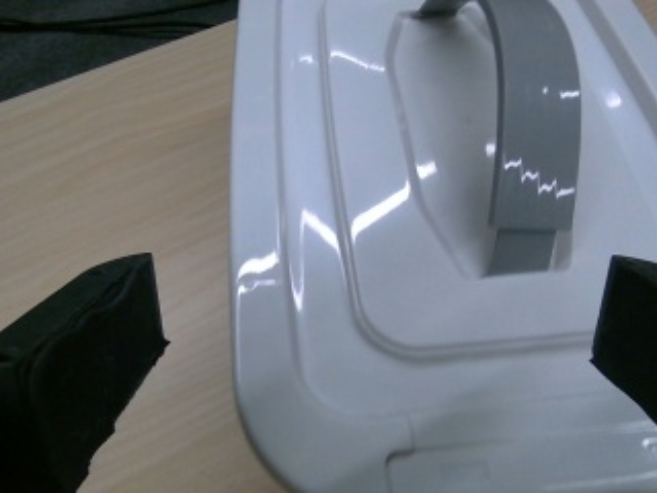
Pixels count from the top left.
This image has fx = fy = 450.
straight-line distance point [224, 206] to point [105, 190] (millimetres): 87
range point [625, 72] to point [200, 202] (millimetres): 252
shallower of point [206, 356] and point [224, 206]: point [206, 356]
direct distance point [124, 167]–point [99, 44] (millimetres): 1279
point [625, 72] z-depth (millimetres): 198
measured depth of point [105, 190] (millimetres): 314
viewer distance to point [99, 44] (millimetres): 1343
